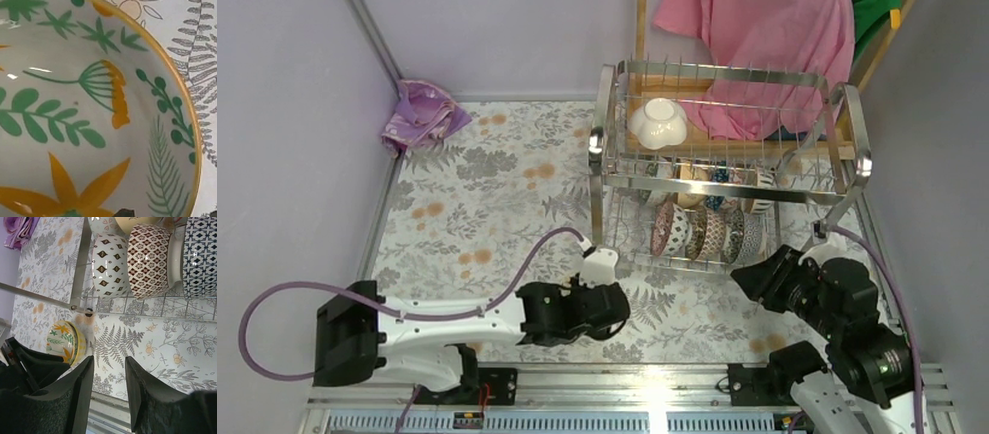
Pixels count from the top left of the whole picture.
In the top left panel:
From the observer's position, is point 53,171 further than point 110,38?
Yes

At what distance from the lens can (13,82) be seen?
187 mm

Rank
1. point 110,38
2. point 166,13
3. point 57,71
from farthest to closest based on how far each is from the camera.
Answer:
point 166,13
point 57,71
point 110,38

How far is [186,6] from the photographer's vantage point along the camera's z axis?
0.206 meters

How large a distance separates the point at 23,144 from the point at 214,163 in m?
0.095

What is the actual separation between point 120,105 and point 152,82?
3.5cm

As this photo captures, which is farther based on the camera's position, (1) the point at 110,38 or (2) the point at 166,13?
(2) the point at 166,13

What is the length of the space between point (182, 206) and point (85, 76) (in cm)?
7.1

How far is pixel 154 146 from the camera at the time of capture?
16.9 cm

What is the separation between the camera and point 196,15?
206 millimetres

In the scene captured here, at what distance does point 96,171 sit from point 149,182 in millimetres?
31

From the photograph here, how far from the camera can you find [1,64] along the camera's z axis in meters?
0.182

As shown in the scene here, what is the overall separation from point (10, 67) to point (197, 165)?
90 mm

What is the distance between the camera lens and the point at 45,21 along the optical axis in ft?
0.513

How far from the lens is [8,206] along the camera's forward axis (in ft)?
0.625

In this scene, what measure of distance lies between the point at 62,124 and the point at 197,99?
0.226 feet

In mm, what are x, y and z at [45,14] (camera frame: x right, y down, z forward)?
(-20, -31, 151)

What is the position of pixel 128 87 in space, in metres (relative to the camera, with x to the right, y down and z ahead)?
(0.009, -0.008, 0.172)

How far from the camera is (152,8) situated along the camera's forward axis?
20.7cm

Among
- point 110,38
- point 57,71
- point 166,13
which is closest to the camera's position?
point 110,38

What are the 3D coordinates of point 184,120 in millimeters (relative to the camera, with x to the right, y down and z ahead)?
(27, 4, 144)

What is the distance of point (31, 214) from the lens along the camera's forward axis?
0.626 feet

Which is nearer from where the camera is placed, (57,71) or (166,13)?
(57,71)
